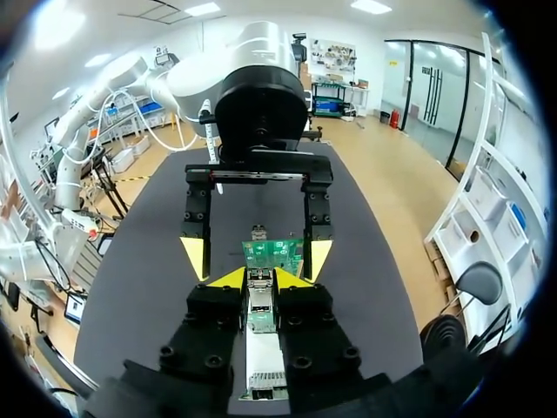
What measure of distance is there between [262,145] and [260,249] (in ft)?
0.350

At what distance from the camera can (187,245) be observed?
13.9 cm

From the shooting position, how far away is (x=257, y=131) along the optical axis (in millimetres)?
131

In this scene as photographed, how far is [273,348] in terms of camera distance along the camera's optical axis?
0.206 metres

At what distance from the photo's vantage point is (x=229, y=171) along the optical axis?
15.2cm

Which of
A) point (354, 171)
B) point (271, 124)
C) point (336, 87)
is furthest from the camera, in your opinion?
point (336, 87)

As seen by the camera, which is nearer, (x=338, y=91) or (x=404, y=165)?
(x=404, y=165)

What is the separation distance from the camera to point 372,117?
3586 millimetres

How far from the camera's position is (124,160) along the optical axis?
2.235m

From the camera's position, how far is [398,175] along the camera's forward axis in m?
1.798

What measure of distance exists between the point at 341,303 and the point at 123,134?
5408 mm

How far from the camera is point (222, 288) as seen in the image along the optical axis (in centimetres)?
8.6

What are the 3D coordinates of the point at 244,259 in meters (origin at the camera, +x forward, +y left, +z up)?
(0.334, 0.043, -0.105)

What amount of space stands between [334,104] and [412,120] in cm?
186.3

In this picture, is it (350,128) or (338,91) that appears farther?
(338,91)

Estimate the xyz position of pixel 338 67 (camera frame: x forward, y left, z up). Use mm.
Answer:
(2985, -1575, 2979)

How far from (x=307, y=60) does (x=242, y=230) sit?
404.6 centimetres

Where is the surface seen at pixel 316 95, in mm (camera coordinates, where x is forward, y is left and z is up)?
(3298, -1037, 2276)

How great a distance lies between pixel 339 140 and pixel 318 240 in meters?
2.716

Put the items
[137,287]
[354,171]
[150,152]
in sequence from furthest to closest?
[150,152] > [354,171] > [137,287]

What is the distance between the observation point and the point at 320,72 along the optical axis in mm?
3094

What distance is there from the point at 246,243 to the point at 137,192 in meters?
2.247

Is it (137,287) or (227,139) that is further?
(137,287)
